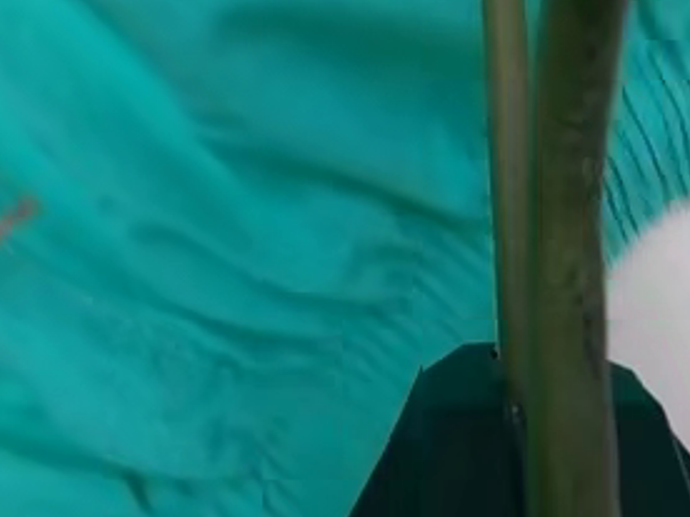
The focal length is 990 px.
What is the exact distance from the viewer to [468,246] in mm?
125

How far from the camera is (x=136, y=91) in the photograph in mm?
122

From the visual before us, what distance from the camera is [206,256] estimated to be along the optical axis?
12.3cm

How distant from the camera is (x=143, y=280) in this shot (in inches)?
4.97

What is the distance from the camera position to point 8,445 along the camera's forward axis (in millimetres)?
125

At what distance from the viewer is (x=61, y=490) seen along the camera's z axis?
0.124m

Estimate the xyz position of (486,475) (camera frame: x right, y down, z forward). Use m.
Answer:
(0.010, 0.015, 0.068)

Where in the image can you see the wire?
[563,181]

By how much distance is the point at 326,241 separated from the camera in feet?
0.408

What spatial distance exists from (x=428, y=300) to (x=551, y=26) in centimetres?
6.9

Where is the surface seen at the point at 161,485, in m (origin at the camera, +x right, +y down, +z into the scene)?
(-0.023, 0.029, 0.125)

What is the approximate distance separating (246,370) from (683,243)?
6.2cm

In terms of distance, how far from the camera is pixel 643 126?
126mm

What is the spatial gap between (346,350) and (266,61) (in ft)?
0.122
